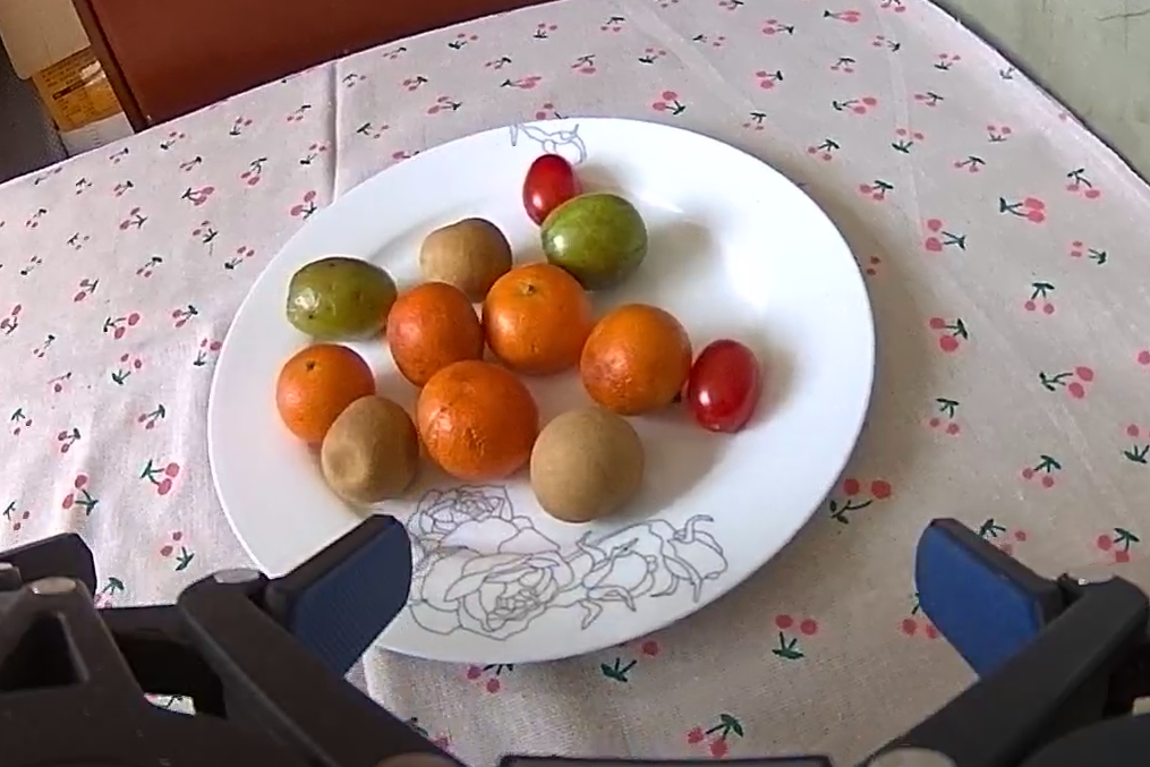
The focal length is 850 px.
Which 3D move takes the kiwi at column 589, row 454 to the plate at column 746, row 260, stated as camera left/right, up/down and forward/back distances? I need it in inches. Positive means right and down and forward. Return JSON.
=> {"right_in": 1.7, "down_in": -2.1, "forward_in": 2.6}
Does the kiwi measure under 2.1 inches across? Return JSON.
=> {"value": true}
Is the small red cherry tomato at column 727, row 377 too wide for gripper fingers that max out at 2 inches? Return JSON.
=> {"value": false}
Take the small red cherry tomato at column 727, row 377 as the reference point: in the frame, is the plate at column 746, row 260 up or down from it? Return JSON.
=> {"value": "up"}
